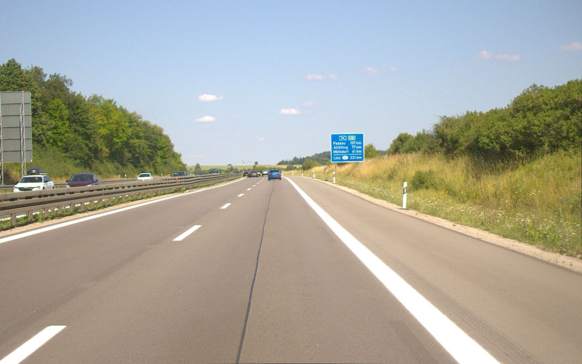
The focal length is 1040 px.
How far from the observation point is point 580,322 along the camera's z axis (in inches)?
408

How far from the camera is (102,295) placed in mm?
12251

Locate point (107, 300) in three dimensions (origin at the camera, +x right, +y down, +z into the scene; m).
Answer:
(-2.05, 1.37, 11.71)

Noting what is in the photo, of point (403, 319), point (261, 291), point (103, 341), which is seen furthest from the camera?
point (261, 291)

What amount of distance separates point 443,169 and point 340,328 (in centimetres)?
4859

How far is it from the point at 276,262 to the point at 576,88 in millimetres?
27627

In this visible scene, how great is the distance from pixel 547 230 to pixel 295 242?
6.60 metres

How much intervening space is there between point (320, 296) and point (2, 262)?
637 cm

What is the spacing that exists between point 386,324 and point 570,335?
1732 mm

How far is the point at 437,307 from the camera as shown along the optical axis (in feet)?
37.6

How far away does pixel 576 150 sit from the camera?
120ft

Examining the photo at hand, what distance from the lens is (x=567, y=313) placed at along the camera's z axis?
11.0 m

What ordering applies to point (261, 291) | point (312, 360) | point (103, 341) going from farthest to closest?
point (261, 291), point (103, 341), point (312, 360)

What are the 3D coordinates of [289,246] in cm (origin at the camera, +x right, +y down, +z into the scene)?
(1, 129, 1973)

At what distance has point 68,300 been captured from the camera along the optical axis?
11804mm

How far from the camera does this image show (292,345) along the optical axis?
890cm

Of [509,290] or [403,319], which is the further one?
[509,290]

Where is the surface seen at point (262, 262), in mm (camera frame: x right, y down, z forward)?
(-434, 1338, 16623)

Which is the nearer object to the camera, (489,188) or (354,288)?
(354,288)

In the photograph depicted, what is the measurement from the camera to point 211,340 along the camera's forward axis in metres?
9.14

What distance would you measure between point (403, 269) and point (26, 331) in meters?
7.41

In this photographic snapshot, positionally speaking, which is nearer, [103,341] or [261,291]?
[103,341]

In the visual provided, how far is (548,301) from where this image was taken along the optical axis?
12.1 m
